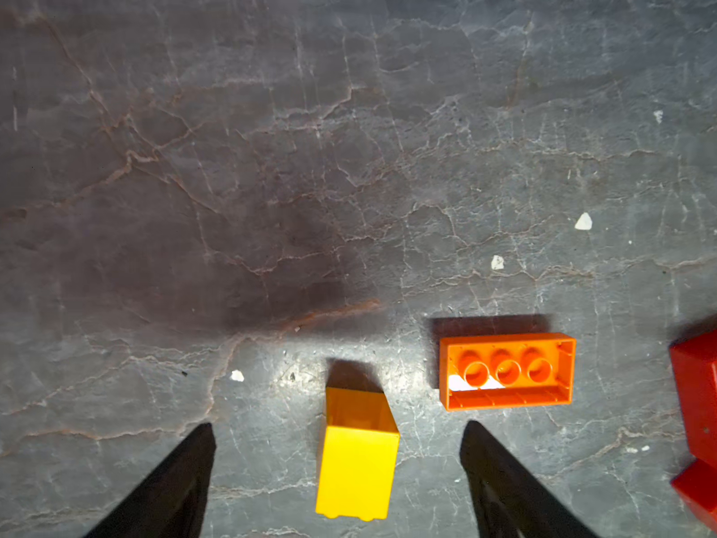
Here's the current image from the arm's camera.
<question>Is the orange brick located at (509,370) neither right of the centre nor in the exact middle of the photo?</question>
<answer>no</answer>
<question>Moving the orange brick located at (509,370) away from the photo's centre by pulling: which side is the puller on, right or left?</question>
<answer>right</answer>
